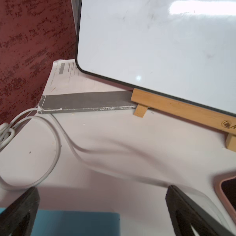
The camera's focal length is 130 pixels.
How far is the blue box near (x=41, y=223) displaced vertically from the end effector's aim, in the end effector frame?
Measured in the wrist cam image, the blue box near (x=41, y=223)'s vertical distance from the end effector's aim line is 1.9 inches down.
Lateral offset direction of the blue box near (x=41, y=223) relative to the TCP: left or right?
The side of the gripper that the blue box near (x=41, y=223) is on is the left.
